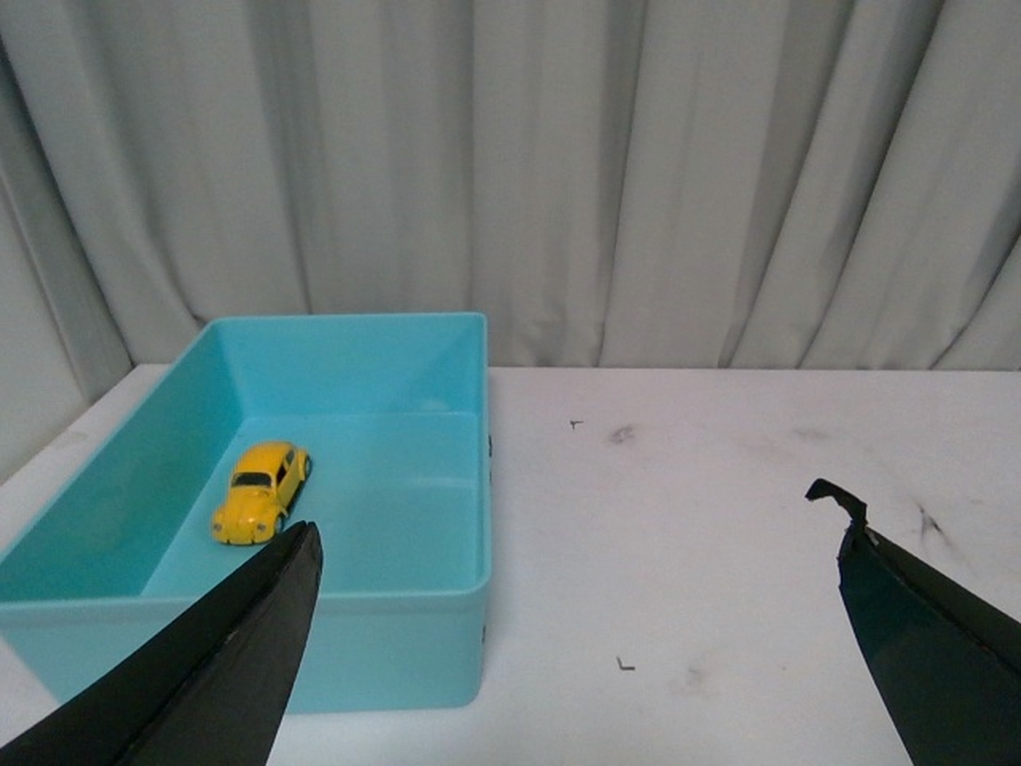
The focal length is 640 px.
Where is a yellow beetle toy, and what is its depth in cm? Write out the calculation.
Position in the image: (264, 490)
Endpoints: (237, 545), (284, 440)
Apparent size = √((284 − 237)² + (545 − 440)²) = 115 px
Real size ≈ 8.4 cm
Distance = focal length × real size / apparent size = 640 × 8.4 / 115 = 46.7 cm
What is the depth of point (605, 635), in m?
0.394
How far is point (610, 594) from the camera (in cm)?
42.1
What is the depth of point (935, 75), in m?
0.516
